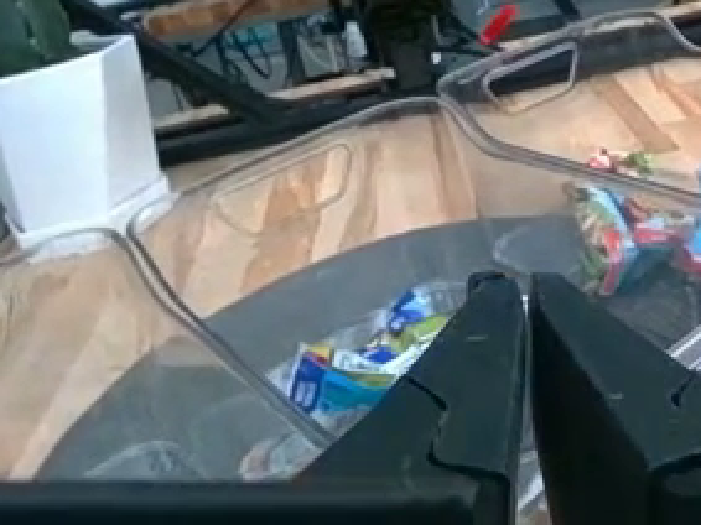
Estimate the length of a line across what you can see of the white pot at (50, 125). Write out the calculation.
True size ≈ 12.1 cm
Edges: (34, 71), (75, 230)
Apparent size = √((75 - 34)² + (230 - 71)²) = 164 px
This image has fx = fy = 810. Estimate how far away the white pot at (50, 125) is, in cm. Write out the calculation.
Depth = focal length · true size / apparent size = 810 · 12.1 / 164 = 59.8 cm
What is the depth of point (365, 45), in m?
0.755
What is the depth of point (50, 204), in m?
0.592
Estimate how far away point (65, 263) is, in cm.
59.6
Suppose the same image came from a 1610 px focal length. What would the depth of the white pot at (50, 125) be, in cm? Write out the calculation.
Depth = focal length · true size / apparent size = 1610 · 12.1 / 164 = 118.8 cm
